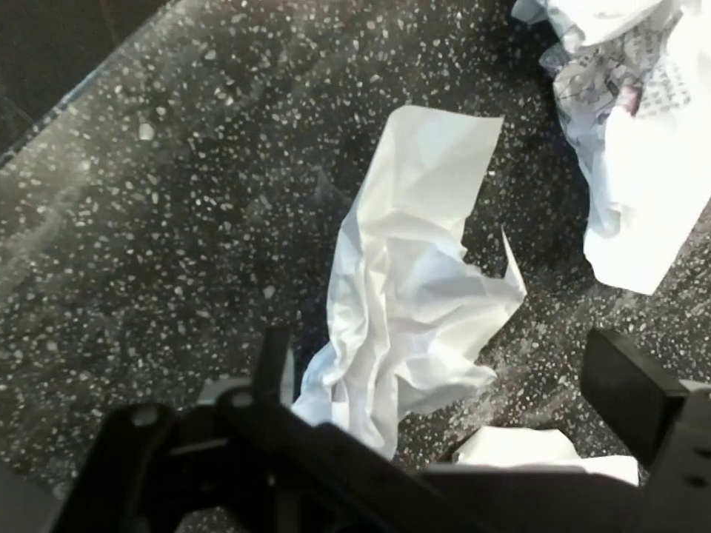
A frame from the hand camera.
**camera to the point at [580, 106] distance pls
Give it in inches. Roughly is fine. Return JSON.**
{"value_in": 8}

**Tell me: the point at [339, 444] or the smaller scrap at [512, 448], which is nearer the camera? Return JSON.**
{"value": "point at [339, 444]"}

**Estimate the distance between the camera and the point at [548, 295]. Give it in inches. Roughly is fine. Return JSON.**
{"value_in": 10}

